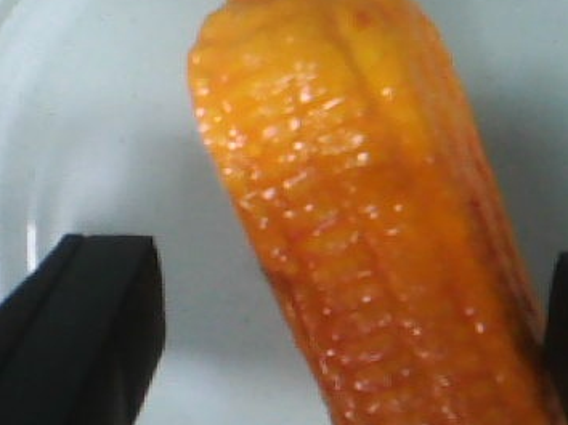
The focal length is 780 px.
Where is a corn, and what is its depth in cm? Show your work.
Position in the image: (374, 300)
Opposite edges: (282, 313), (506, 221)
Size in the image = sqrt((506 - 282)**2 + (313 - 221)**2) = 242 px
Physical size ~ 3.8 cm
Depth = focal length * physical size / size in the image = 780 * 3.8 / 242 = 12.2 cm
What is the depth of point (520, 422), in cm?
11.8
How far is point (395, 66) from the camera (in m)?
0.116
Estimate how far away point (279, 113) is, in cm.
11.4
